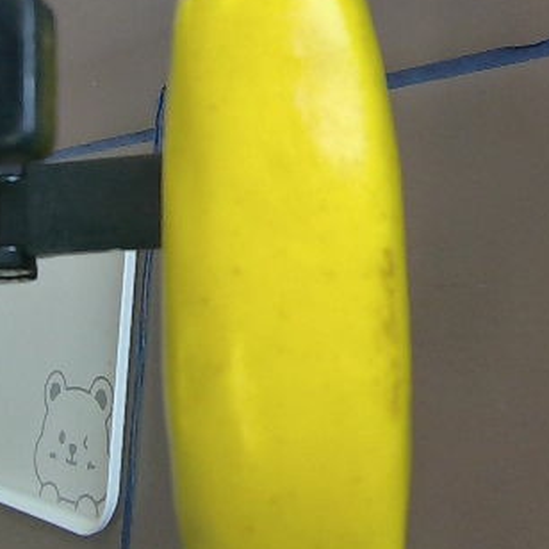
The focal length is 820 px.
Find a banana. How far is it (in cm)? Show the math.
Location: (284, 239)
Opposite edges: (164, 236), (403, 233)
Size in the image = √((403 - 164)² + (236 - 233)²) = 239 px
Actual size ≈ 3.5 cm
Depth = focal length × actual size / size in the image = 820 × 3.5 / 239 = 12.0 cm
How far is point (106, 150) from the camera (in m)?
0.679
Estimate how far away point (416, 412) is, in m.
0.416
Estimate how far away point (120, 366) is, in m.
0.607
